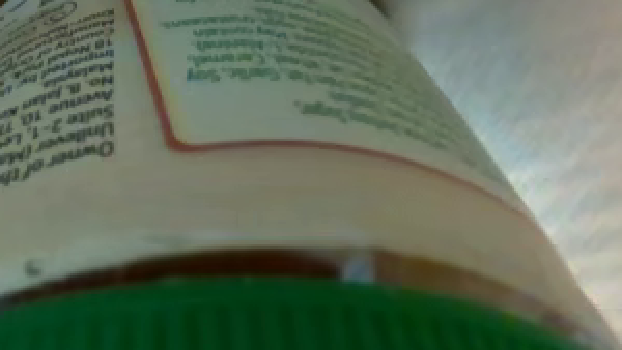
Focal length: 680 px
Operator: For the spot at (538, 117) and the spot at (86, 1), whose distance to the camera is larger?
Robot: spot at (538, 117)
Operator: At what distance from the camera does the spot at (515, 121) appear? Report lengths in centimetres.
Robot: 11.1
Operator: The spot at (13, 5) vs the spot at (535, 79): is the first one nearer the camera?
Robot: yes
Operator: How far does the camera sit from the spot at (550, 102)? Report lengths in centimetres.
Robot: 11.0
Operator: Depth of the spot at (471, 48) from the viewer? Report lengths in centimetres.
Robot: 10.2
